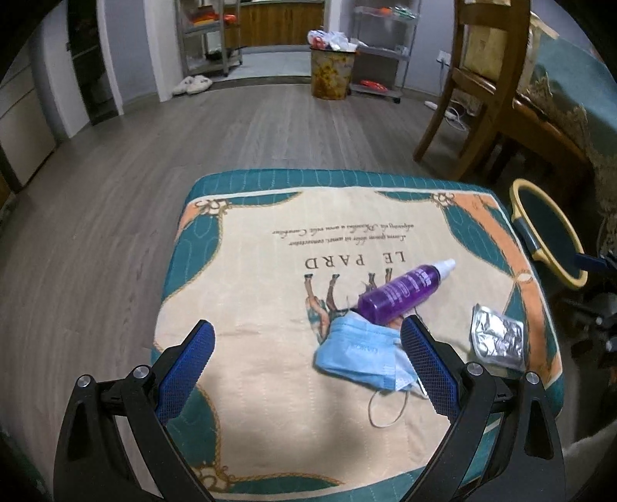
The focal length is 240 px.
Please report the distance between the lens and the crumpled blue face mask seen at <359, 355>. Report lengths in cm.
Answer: 17.1 cm
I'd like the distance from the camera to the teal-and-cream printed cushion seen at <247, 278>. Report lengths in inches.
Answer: 8.9 in
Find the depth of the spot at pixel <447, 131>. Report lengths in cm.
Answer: 99.5 cm
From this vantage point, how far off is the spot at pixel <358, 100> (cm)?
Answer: 109.7 cm
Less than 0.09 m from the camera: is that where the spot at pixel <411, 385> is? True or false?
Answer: false
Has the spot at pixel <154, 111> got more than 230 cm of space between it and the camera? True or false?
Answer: false
